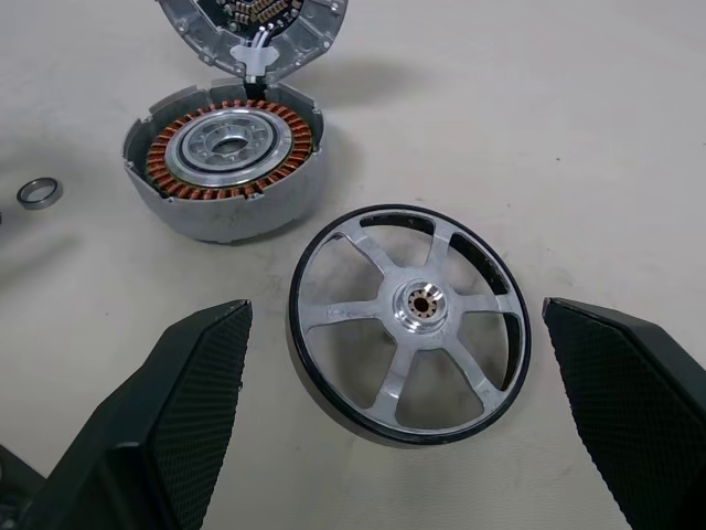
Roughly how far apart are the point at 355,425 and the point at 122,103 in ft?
0.81

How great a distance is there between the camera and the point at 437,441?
13.1 centimetres

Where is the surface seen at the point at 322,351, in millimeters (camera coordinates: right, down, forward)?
(-10, 33, 167)

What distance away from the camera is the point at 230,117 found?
8.58 inches

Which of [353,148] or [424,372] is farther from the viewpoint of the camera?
[353,148]

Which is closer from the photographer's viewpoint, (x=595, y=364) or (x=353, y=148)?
(x=595, y=364)

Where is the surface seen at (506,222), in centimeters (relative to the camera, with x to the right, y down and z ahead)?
(7.4, -2.0, 20.3)

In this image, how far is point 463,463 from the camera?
0.14 meters

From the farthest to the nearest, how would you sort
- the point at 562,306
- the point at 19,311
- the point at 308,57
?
the point at 308,57
the point at 19,311
the point at 562,306

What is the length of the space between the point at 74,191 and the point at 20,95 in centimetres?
11.3

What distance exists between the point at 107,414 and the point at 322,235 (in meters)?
0.10

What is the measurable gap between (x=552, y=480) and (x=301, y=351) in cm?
9.0

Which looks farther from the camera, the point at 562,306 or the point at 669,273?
the point at 669,273

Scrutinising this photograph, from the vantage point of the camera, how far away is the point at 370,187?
22.0 centimetres

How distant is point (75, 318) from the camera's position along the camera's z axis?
17.9 centimetres

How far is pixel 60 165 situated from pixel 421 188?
0.645 feet

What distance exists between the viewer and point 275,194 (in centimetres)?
18.3

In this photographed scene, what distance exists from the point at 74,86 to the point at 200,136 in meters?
0.14

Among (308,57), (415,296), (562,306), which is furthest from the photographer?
(308,57)

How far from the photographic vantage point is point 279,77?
22.7cm

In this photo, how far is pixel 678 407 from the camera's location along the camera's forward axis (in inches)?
2.45

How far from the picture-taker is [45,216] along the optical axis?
0.21 m

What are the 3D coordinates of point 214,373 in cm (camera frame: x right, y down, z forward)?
(-2.4, 2.0, 7.9)
